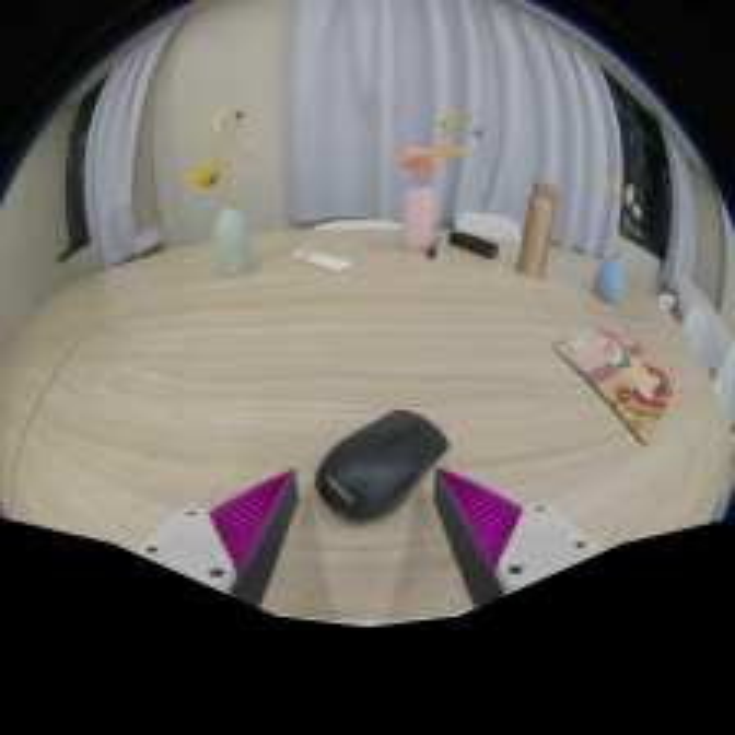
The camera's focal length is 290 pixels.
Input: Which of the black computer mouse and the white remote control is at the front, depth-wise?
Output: The black computer mouse.
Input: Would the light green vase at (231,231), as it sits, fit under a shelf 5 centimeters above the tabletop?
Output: No.
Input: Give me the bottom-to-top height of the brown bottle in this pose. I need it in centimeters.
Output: 20.1 centimeters.
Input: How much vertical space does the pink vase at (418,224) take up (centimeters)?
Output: 14.1 centimeters.
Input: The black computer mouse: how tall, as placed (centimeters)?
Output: 3.5 centimeters.
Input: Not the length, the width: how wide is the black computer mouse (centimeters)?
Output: 5.4 centimeters.
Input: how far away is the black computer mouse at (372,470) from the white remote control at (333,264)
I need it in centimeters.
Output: 41.9 centimeters.
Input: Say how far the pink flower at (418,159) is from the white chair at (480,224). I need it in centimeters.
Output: 75.1 centimeters.
